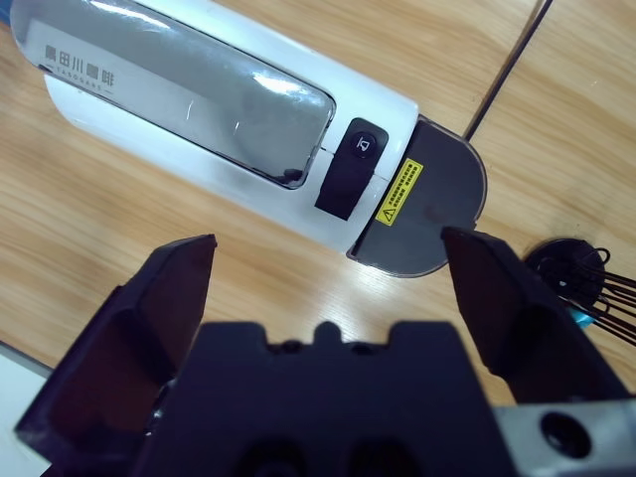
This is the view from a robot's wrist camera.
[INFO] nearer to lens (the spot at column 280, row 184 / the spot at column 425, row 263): The spot at column 280, row 184
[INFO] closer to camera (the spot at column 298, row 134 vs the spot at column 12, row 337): The spot at column 298, row 134
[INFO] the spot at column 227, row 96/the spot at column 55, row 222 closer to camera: The spot at column 227, row 96
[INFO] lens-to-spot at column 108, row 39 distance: 14 cm
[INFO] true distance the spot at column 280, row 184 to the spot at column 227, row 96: 5 cm
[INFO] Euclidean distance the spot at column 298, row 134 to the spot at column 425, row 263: 13 cm
